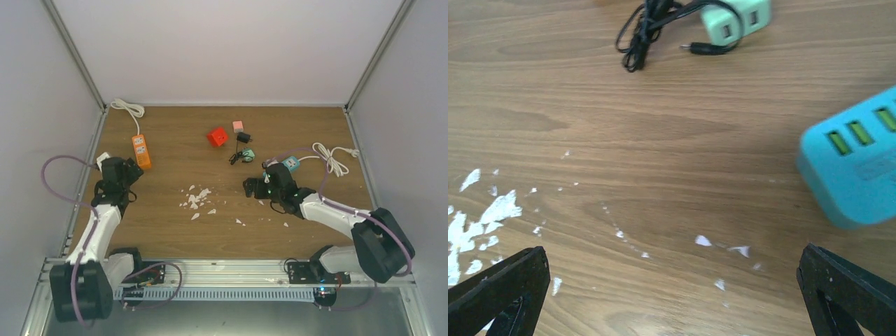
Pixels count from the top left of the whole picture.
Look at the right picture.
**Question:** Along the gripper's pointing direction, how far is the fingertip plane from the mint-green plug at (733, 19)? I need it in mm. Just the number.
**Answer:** 122

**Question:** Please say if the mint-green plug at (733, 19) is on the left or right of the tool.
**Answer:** right

